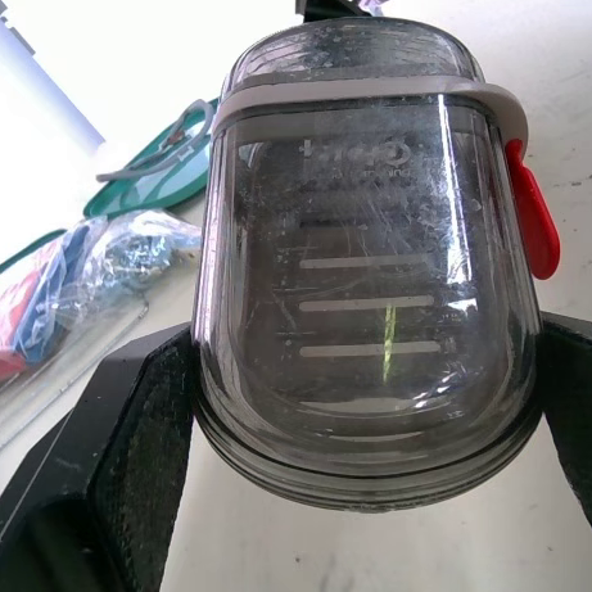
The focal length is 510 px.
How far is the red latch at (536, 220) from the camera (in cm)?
10.9
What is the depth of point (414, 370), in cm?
8.2
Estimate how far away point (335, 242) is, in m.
0.09
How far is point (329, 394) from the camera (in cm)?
8.2
